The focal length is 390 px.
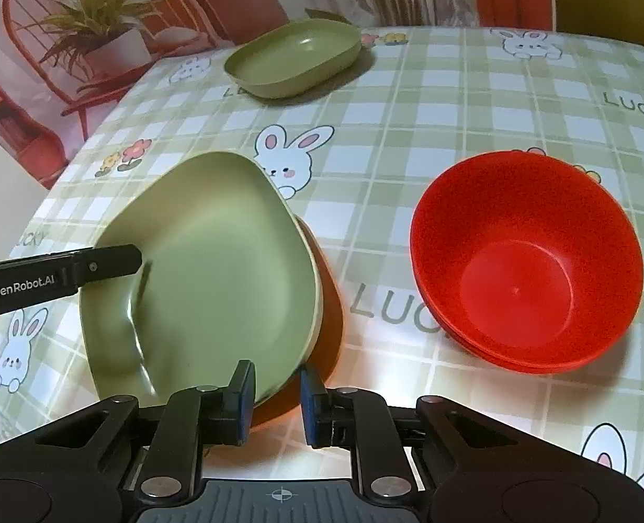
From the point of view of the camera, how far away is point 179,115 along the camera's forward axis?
0.44 meters

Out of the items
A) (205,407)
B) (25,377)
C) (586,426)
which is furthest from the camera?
(25,377)

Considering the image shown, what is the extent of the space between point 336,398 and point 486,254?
6.01 inches

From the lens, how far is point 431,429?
0.249 ft

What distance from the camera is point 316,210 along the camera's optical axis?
0.941ft

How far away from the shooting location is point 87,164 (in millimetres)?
450

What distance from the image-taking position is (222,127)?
15.40 inches

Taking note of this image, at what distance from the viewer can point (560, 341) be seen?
173mm

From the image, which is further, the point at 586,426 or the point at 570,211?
the point at 570,211

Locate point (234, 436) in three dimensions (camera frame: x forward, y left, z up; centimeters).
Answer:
(8.8, 2.1, -4.4)

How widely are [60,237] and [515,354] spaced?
1.470ft

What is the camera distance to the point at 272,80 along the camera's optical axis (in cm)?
41.7

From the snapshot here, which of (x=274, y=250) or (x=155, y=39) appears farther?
(x=155, y=39)

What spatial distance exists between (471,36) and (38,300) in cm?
48.4

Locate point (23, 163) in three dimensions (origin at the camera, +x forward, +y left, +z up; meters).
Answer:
(0.830, 0.818, 0.289)

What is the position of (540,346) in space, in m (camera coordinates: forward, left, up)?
(0.180, -0.117, -0.043)

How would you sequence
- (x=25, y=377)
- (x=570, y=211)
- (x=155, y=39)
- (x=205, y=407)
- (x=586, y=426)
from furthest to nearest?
(x=155, y=39) → (x=25, y=377) → (x=570, y=211) → (x=586, y=426) → (x=205, y=407)

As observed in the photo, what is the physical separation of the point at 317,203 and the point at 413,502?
25.2 centimetres

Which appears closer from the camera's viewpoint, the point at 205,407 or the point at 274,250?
the point at 205,407

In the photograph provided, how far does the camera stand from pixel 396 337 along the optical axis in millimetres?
217

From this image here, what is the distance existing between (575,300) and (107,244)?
0.27m

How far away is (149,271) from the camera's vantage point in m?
0.21

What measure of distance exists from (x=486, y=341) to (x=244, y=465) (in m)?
0.15
